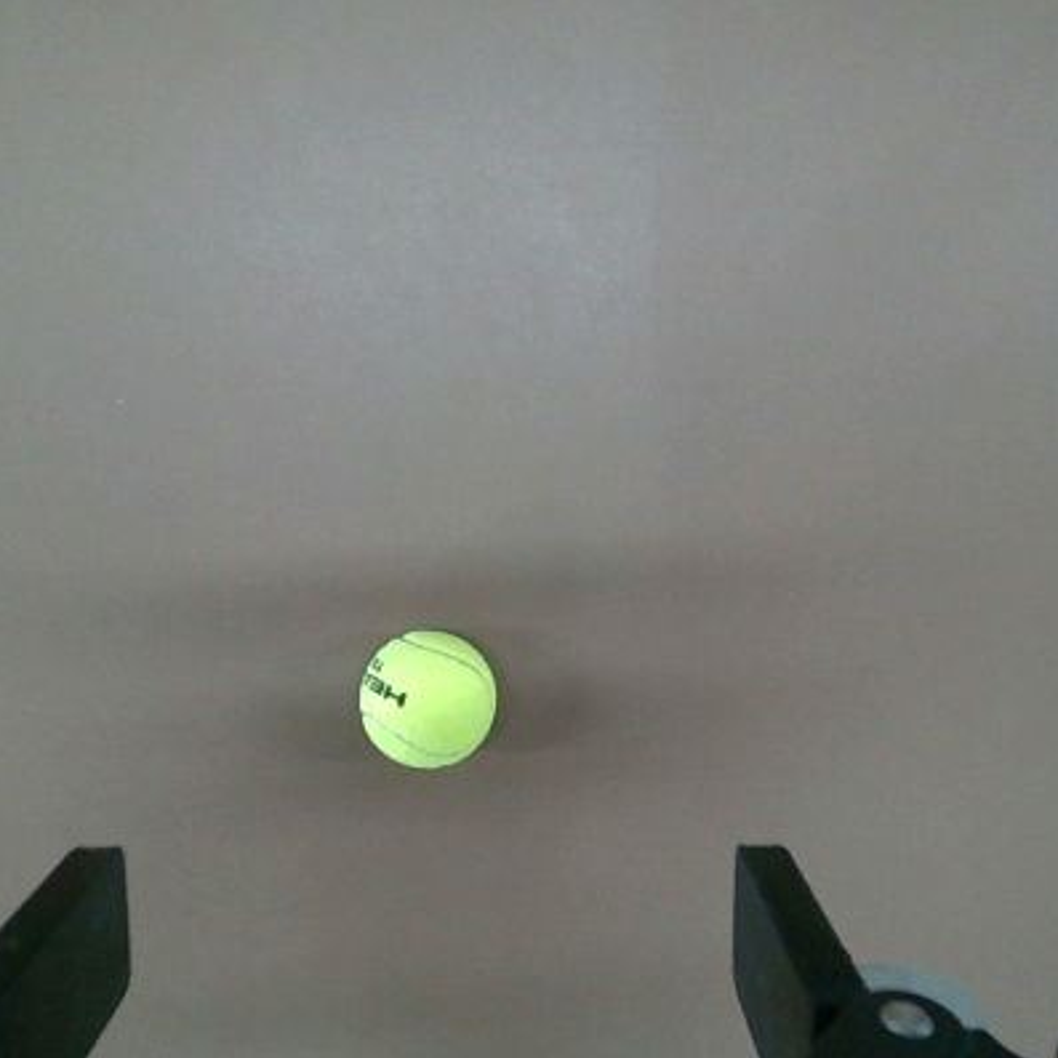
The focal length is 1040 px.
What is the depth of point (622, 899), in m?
0.55
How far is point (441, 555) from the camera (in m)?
0.53
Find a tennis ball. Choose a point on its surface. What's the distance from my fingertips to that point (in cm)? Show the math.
Where the fingertips would meet: at (433, 865), depth ≈ 16.4 cm
Tennis ball: at (427, 688), depth ≈ 47.4 cm
Forward = object depth - fingertip depth = 47.4 - 16.4 = 31.0 cm
Right of the fingertips ≈ -2.2 cm
Down from the fingertips ≈ 3.6 cm
Distance = sqrt(forward^2 + right^2 + down^2) = sqrt(31.0^2 + (-2.2)^2 + 3.6^2) = 31.3 cm
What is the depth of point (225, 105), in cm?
50.3
